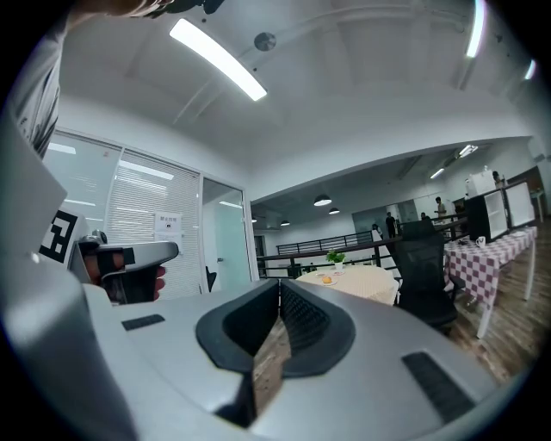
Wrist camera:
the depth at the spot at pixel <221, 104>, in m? Around 1.878 m.
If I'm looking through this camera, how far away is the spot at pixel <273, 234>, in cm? Around 832.0 cm.
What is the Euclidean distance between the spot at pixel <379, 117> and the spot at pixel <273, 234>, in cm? Around 762.0 cm.
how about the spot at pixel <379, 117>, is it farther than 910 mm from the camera Yes.
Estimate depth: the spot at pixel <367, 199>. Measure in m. Around 5.910 m.
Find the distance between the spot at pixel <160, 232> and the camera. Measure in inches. Around 45.5 in.
